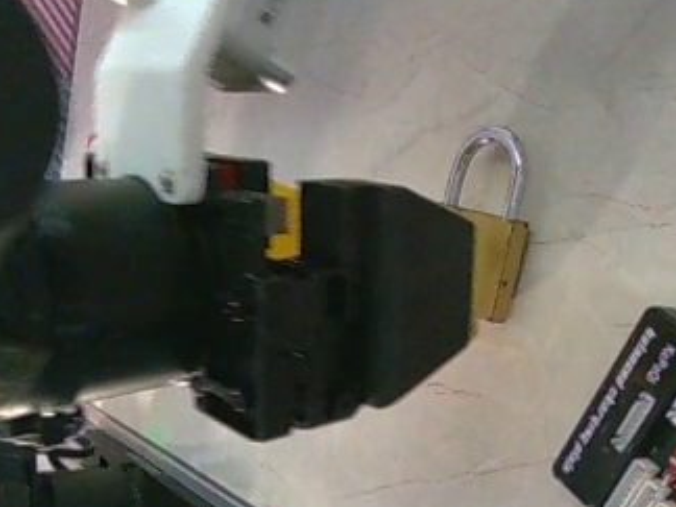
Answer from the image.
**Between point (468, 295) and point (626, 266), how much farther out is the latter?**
3.8 cm

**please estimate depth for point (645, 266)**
26.6 cm

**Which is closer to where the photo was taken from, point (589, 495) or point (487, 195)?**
Point (589, 495)

